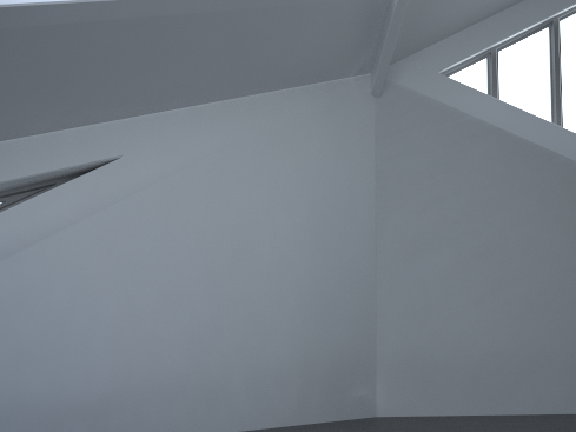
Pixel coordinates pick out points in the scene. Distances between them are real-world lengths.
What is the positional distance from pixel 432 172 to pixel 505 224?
1631 mm

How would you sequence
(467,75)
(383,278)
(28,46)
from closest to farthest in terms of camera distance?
(28,46), (383,278), (467,75)

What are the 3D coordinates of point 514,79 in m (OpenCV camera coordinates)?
(4.30, -2.60, 19.65)

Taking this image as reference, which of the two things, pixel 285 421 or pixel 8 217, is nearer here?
pixel 8 217

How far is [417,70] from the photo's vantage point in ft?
61.3

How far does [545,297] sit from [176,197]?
7728 millimetres

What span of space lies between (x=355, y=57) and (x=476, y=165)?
3080 mm

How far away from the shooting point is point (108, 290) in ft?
43.3

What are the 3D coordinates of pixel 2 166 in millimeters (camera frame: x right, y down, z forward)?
(-3312, -579, 12315)

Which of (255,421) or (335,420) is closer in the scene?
(255,421)

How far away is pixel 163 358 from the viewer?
1387 cm

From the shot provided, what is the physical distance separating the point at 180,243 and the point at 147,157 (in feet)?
4.11

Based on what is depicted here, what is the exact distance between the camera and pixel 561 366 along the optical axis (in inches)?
729

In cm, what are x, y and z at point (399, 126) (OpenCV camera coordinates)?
(199, -159, 1850)

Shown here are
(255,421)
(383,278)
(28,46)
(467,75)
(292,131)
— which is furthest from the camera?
(467,75)

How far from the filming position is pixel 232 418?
14880 mm

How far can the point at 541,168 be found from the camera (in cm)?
1888

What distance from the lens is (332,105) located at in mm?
17402

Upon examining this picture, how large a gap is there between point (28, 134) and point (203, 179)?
2.83 metres

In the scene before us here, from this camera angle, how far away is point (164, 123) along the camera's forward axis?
1440 cm

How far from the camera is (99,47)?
12503 mm

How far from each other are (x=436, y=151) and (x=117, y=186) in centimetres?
706

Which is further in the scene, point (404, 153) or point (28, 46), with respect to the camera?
point (404, 153)
